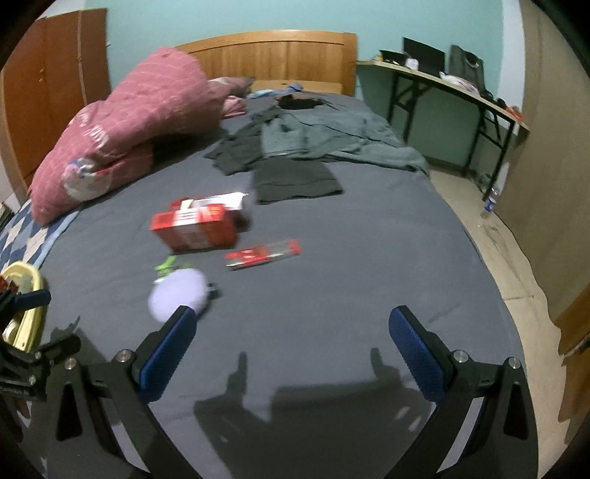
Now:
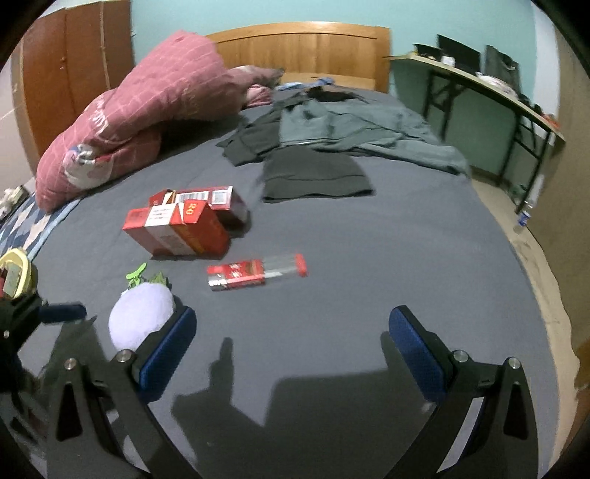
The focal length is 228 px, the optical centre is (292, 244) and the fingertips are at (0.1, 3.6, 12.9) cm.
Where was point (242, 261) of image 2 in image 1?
[252, 248]
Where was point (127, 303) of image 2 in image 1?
[168, 285]
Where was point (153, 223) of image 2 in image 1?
[182, 223]
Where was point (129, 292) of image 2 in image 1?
[165, 278]
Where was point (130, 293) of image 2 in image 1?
[167, 278]
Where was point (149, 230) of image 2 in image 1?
[176, 229]
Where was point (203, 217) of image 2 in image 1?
[225, 216]
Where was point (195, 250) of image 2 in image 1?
[213, 243]
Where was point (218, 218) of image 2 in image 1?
[231, 217]
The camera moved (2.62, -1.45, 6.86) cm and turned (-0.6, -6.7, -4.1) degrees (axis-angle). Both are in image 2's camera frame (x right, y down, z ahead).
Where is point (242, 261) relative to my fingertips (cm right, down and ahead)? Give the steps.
Match in image 1: (252, 248)
Lens distortion: small
Without the rotation = (252, 248) rotated by (0.6, 6.7, 4.1) degrees = (279, 244)
Shift in x = 279 - 242 = 37 px
Pixels from centre = 279 - 292 = -13 px
Depth = (focal length * move right - pixels from centre * move ahead) / shift = (228 * 2.62 - (-13) * 6.86) / 37 = (597.36 - (-89.18)) / 37 = 686.54 / 37 = 18.6 cm
Right of the camera = (x - centre x) * depth / focal length = (242 - 292) * 18.6 / 228 = -4.1 cm
Down from the camera = (y - centre y) * depth / focal length = (261 - 244) * 18.6 / 228 = 1.4 cm
From the fingertips = (right, down, depth) - fingertips = (-4.1, 1.4, 18.6) - (0.1, 3.6, 12.9) = (-4.2, -2.2, 5.7) cm
Is that point where the fingertips would close? no
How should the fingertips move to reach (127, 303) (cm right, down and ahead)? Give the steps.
Match in image 1: (168, 285)
Lens distortion: too large to triangulate
Depth: about 13.4 cm
Right of the camera: about -12.5 cm
Down from the camera: about 4.5 cm
From the fingertips = (right, down, depth) - fingertips = (-12.5, 4.5, 13.4) - (0.1, 3.6, 12.9) = (-12.6, 0.9, 0.5) cm
Is that point where the fingertips would close? no
